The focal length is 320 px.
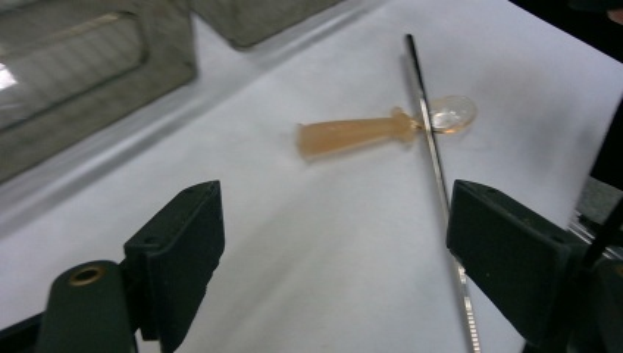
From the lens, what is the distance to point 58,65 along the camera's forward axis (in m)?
0.133

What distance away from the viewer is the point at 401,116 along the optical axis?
0.704ft

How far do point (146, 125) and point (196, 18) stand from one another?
0.334 feet

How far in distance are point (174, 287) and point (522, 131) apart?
0.887 feet

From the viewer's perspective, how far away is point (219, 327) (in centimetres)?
14.3

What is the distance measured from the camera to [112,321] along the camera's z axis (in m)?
0.051

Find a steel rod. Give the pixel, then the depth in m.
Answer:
(435,158), 0.214 m

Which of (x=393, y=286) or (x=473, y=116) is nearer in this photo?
(x=393, y=286)

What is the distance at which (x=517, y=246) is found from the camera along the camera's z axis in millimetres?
74

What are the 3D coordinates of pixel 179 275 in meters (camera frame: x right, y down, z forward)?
(-0.029, 0.022, 0.070)

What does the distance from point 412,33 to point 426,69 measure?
45 millimetres

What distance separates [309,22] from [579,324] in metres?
0.255

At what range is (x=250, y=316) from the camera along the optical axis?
147mm

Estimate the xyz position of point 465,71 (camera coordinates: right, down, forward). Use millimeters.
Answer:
(131, -90, 269)

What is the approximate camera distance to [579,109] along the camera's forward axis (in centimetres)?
27.5

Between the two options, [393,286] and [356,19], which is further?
[356,19]

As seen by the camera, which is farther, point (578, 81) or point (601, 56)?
point (601, 56)

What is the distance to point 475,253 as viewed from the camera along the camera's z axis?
3.48 inches
